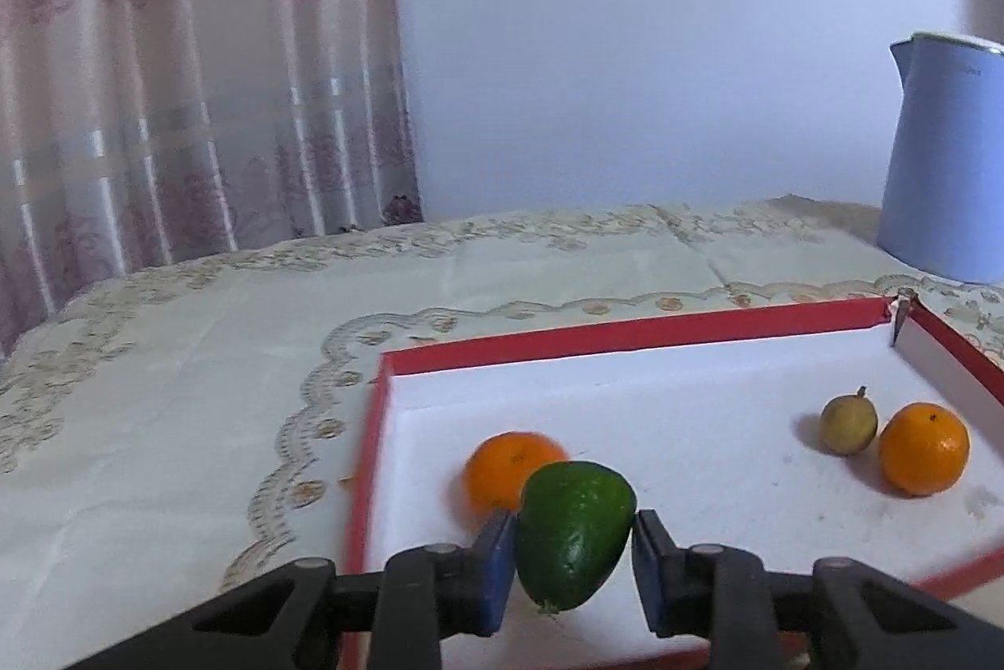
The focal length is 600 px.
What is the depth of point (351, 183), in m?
1.12
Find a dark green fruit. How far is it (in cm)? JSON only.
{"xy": [577, 511], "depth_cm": 13.7}
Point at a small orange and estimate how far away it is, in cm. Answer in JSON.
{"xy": [922, 446], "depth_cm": 22.2}
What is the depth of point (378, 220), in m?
1.23
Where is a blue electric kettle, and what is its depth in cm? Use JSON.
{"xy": [958, 205], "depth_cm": 44.0}
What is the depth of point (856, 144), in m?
0.98
